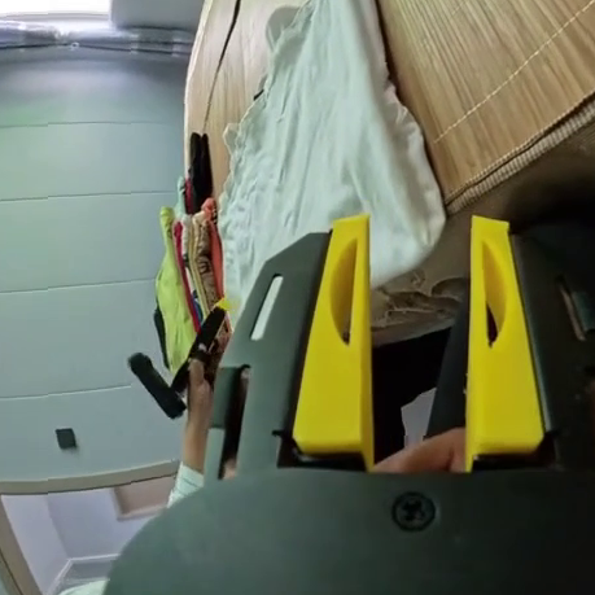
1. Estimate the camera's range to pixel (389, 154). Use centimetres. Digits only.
20.2
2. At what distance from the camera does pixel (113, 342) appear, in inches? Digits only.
80.6
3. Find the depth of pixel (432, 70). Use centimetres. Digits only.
18.6
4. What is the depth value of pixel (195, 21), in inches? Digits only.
83.1
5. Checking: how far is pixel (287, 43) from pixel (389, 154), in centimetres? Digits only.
30.4
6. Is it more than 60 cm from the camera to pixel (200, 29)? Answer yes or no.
yes
